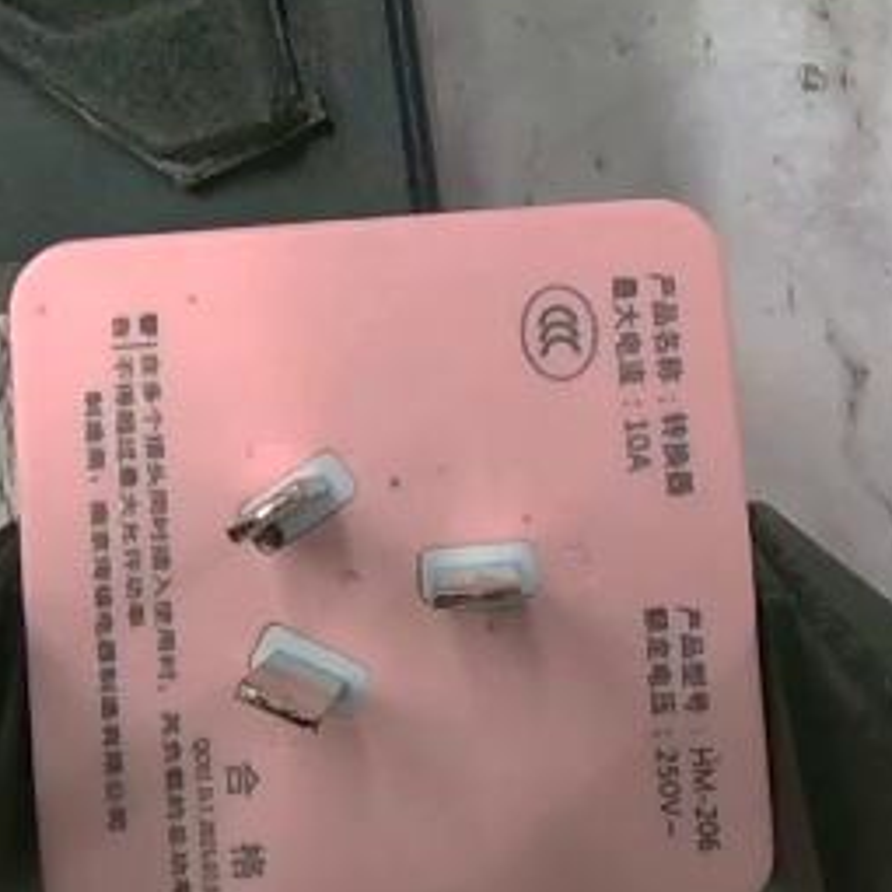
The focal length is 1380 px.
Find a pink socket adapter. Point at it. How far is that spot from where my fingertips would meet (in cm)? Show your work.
Where the fingertips would meet: at (414, 537), depth ≈ 14.9 cm
Pink socket adapter: at (390, 557), depth ≈ 11.1 cm
Forward = object depth - fingertip depth = 11.1 - 14.9 = -3.8 cm
Right of the fingertips ≈ 0.0 cm
Down from the fingertips ≈ -0.3 cm
Distance = sqrt(forward^2 + right^2 + down^2) = sqrt((-3.8)^2 + 0.0^2 + (-0.3)^2) = 3.8 cm
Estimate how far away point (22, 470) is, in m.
0.112
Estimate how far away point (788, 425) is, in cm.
17.8
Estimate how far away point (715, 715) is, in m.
0.110
